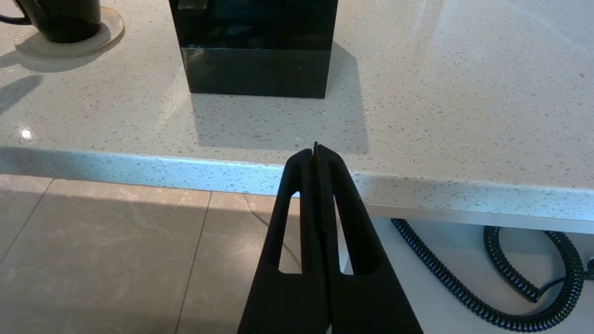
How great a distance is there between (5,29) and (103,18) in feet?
0.360

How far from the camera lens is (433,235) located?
2.321ft

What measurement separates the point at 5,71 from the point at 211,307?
87.4 centimetres

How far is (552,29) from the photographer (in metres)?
0.457

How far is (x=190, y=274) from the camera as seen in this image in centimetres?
111.9

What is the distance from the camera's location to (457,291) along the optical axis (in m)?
0.623

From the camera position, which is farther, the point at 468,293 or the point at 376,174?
the point at 468,293

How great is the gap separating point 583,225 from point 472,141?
0.397 ft

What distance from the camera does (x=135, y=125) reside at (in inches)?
12.44

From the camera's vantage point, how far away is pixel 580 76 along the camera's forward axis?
392 millimetres

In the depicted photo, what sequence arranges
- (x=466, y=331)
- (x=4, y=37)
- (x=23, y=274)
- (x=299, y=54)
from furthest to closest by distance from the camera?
(x=23, y=274), (x=466, y=331), (x=4, y=37), (x=299, y=54)

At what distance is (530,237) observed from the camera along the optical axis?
69.6 centimetres

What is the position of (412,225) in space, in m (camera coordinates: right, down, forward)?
(0.228, 0.115, 0.720)

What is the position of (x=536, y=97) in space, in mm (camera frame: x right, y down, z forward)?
(239, -69, 367)

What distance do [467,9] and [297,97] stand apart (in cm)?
31.0

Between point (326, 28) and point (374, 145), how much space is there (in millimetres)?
104

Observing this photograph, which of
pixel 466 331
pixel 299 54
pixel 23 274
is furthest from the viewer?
pixel 23 274

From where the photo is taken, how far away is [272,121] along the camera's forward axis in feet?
1.050

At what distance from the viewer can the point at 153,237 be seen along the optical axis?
1.190 m

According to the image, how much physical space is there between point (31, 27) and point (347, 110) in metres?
0.380

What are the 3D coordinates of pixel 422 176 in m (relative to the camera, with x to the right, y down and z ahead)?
(0.101, 0.008, 0.294)

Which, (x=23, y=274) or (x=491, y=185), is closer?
(x=491, y=185)

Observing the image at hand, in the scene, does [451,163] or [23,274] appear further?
[23,274]
